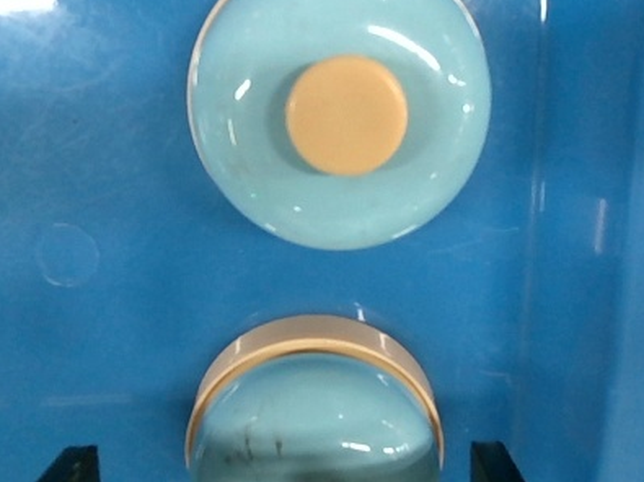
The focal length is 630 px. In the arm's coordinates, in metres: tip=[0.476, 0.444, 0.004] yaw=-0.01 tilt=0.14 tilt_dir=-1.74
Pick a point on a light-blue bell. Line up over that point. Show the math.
Light-blue bell: at (317, 476)
Spot straight below the gripper: (285, 455)
Offset right in the image ≈ 0.009 m
Offset up in the image ≈ 0.017 m (measured in the arm's xy plane; from this camera angle, the point appears below the landing spot)
Image right, in the arm's axes = (cos(yaw), sin(yaw)) = (cos(-0.01), sin(-0.01)) = (1.000, -0.010)
Image up, in the arm's axes = (-sin(yaw), cos(yaw)) = (0.010, 1.000)
Move = offset right × image right + offset up × image up = 0.009 × (1.000, -0.010) + 0.017 × (0.010, 1.000) = (0.009, 0.017) m
Target = tip + move = (0.476, 0.444) + (0.009, 0.017) = (0.485, 0.461) m
Distance to move = √(0.009² + 0.017²) = 0.019 m
Lined up before moving (within 0.02 m)? 0.019 < 0.02, so yes
